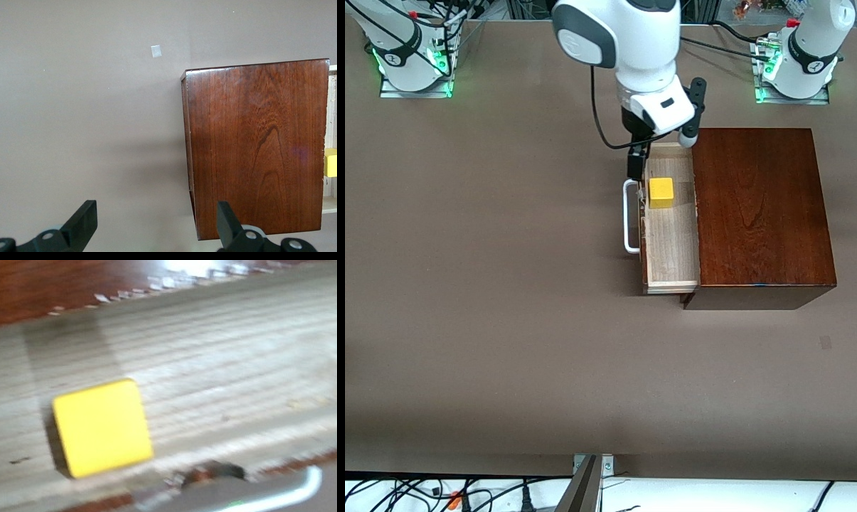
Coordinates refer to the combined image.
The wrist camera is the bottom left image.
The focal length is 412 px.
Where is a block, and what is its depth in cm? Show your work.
Position in the image: (100, 426)
Endpoints: (59, 439), (146, 417)
Span in pixels = √((146 - 59)² + (439 - 417)²) = 90 px
Actual span ≈ 5.1 cm
Distance from the camera = focal length × actual span / span in pixels = 412 × 5.1 / 90 = 23.3 cm
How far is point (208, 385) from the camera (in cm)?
29.0
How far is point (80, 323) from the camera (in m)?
0.278
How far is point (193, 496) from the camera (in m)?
0.286
